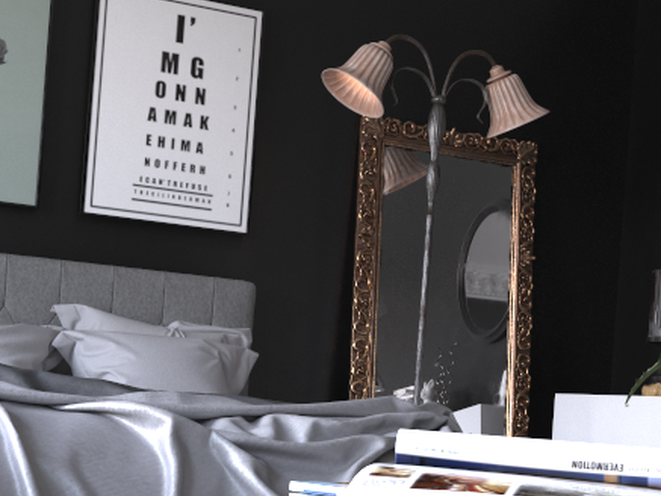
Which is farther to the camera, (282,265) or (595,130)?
(595,130)

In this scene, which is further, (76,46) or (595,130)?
(595,130)

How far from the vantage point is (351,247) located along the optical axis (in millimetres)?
6663

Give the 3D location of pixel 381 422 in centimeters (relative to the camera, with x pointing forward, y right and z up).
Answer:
(390, 15, -51)

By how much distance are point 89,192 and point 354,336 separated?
140 cm

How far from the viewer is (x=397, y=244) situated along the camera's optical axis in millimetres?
6668

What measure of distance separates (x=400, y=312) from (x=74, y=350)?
1.71 m

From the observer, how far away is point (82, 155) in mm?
6232

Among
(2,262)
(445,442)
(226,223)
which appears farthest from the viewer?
(226,223)

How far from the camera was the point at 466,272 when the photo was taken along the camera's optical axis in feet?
22.2

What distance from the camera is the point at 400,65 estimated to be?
684 centimetres

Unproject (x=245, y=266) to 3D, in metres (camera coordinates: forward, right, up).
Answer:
(6.46, -0.40, -0.09)

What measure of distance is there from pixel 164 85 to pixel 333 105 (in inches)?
33.5

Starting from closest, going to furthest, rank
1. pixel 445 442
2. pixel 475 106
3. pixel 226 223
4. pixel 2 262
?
pixel 445 442 < pixel 2 262 < pixel 226 223 < pixel 475 106

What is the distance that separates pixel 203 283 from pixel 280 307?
460 millimetres

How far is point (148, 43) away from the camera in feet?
20.8

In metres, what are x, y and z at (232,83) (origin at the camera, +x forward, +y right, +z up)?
(6.46, -0.45, 0.76)

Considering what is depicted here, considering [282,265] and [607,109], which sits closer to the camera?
[282,265]

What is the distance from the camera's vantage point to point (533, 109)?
6.22m

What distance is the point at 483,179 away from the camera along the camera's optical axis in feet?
22.7

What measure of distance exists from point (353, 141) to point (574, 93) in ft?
4.29

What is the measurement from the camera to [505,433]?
264 inches

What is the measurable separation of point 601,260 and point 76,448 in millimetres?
4297
